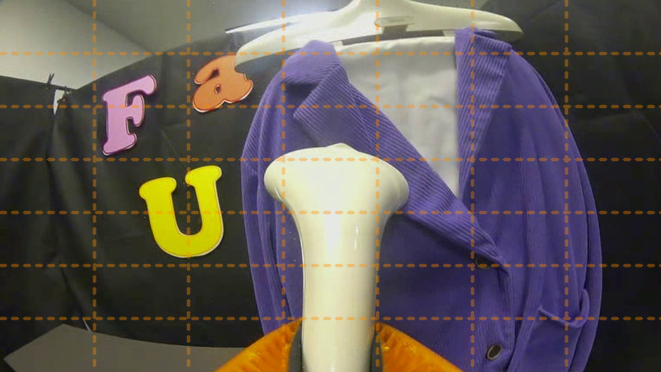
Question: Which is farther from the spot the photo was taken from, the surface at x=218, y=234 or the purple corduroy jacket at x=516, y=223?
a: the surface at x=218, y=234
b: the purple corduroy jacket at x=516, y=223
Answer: a: the surface at x=218, y=234

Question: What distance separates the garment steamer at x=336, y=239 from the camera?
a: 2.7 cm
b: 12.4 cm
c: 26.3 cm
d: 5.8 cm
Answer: b: 12.4 cm

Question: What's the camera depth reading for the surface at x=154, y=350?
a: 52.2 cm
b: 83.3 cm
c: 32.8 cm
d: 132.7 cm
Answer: c: 32.8 cm

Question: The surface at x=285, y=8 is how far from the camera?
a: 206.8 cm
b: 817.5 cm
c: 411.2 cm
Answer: a: 206.8 cm

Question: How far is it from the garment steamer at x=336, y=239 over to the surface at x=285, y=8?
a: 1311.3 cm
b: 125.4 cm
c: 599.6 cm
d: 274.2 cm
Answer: d: 274.2 cm

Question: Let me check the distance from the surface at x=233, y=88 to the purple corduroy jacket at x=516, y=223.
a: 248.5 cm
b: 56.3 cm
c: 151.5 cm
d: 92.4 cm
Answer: d: 92.4 cm

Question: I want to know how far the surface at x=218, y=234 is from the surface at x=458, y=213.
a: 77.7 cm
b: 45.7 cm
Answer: a: 77.7 cm

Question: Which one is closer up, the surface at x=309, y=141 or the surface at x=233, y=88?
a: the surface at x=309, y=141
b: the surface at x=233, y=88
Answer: a: the surface at x=309, y=141

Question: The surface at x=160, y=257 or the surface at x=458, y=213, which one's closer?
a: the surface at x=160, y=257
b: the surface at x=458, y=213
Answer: b: the surface at x=458, y=213

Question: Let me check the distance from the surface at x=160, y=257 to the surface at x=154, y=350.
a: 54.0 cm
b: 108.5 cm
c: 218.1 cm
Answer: a: 54.0 cm

